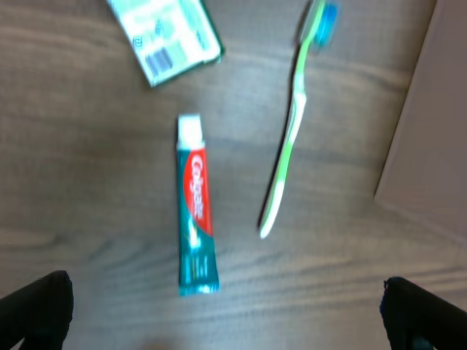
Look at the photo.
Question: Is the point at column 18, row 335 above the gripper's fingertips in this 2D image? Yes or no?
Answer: no

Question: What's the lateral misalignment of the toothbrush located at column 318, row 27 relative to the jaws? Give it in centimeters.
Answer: right: 6.5 cm

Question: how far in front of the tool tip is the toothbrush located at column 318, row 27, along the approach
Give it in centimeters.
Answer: around 18.3 cm

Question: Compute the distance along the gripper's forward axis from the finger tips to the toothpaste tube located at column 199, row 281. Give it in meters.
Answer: around 0.120 m

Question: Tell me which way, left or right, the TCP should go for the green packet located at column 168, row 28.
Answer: left

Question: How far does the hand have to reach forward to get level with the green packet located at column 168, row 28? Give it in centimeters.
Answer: around 15.2 cm

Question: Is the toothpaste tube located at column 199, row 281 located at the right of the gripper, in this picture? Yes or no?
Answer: no

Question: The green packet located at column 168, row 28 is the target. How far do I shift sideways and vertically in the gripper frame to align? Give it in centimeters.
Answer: left: 3.9 cm and up: 6.8 cm

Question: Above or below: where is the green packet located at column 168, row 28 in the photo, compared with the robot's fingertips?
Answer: above

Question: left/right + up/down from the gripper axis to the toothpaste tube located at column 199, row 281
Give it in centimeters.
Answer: left: 2.3 cm and down: 11.6 cm

